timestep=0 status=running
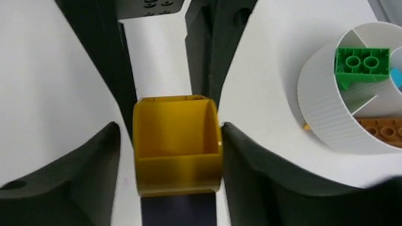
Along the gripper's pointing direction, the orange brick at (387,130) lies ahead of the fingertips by 9.6 cm.
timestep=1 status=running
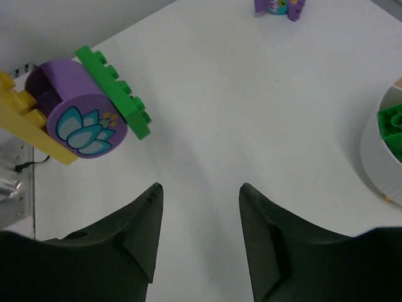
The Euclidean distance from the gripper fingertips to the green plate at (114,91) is 7.8 cm.
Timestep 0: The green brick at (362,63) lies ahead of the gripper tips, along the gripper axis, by 13.8 cm.
